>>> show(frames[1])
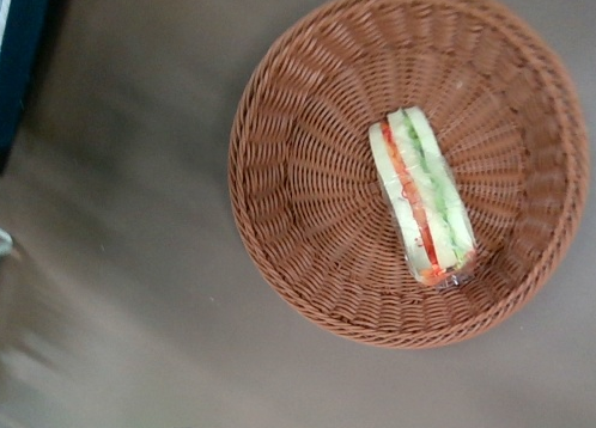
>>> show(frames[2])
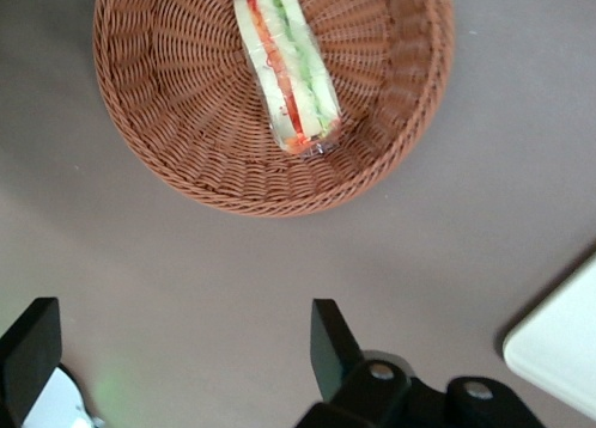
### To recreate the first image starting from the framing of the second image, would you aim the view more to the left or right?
left

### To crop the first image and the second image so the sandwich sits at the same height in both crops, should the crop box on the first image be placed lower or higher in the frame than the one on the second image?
lower

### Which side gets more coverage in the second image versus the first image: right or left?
right

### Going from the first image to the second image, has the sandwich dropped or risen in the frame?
risen

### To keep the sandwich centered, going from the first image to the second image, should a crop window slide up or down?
up

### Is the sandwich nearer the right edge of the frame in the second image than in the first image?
no

